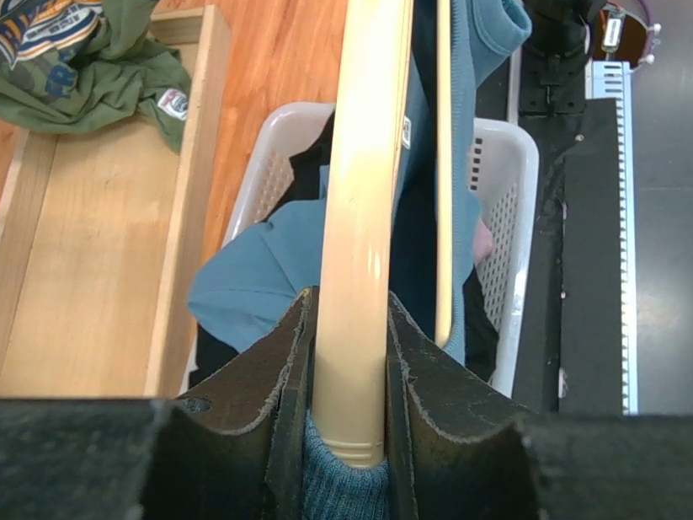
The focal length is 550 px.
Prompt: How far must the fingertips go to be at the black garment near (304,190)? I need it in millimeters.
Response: 338mm

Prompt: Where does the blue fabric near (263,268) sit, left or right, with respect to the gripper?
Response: left

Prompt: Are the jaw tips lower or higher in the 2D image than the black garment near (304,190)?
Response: lower

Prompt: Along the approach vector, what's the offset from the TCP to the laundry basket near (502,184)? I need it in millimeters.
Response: 300mm

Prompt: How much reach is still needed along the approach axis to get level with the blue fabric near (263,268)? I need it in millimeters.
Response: 176mm

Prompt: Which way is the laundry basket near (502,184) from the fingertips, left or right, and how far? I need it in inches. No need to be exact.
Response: 6in right

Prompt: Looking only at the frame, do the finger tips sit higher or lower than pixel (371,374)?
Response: higher

